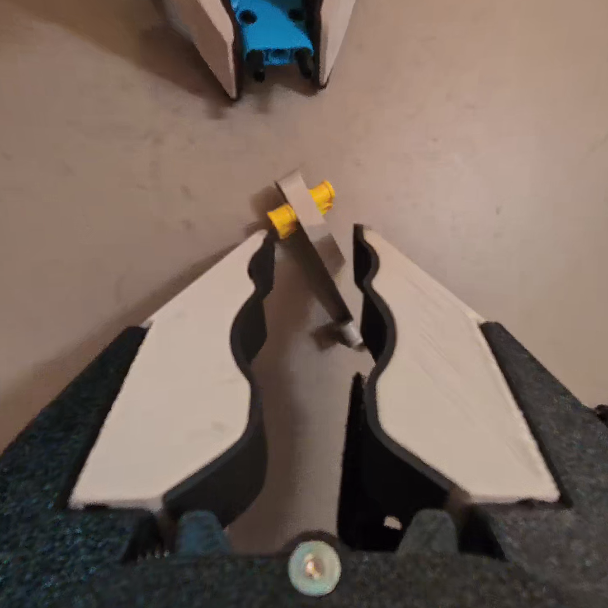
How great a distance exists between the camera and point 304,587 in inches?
2.09

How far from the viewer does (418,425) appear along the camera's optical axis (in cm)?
7.3

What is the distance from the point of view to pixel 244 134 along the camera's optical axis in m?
0.162

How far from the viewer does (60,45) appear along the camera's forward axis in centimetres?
15.1

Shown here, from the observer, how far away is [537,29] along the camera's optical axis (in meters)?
0.176

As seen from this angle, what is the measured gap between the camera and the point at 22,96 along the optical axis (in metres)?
0.151

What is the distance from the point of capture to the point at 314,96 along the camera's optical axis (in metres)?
0.165

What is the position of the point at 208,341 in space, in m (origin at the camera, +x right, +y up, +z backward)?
(-0.019, -0.007, -0.091)

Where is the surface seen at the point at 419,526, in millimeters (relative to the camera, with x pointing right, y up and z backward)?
(15, -29, -60)

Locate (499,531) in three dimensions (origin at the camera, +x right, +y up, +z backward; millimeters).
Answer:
(26, -29, -60)

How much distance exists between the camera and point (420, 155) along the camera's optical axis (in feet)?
0.565

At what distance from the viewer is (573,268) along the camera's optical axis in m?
0.185
